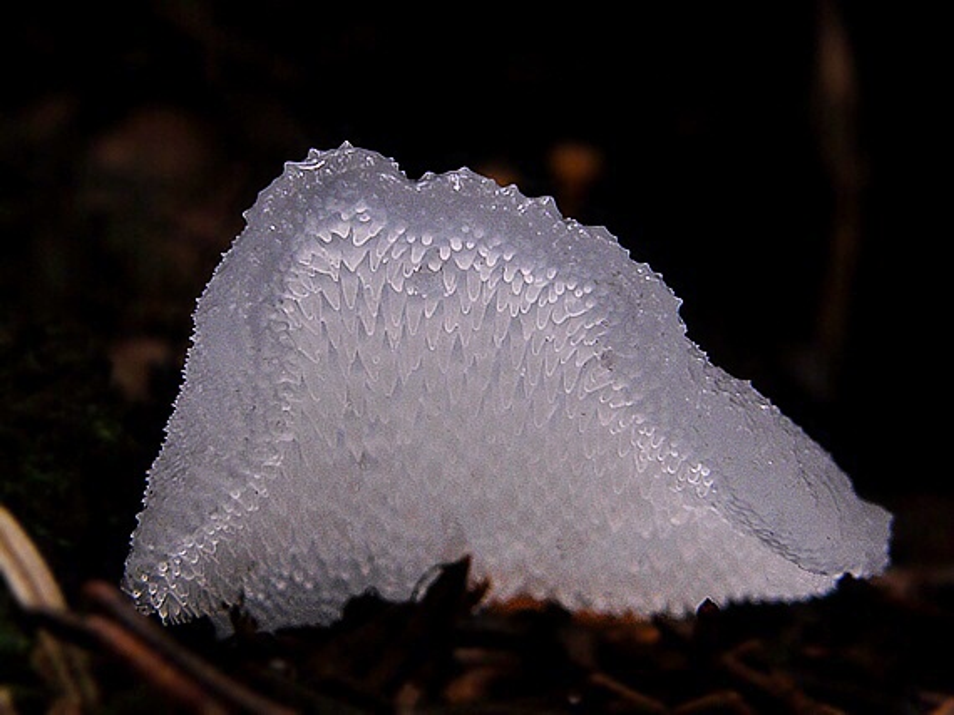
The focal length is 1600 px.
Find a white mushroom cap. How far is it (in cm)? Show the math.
Location: (467, 419)
Edge pixels: (186, 372), (889, 519)
Apparent span = √((889 − 186)² + (519 − 372)²) = 718 px
Physical span ≈ 4.0 cm
Distance = focal length × physical span / apparent span = 1600 × 4.0 / 718 = 8.9 cm
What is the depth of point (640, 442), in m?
0.088
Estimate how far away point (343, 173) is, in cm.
9.0
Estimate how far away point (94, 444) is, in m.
0.108
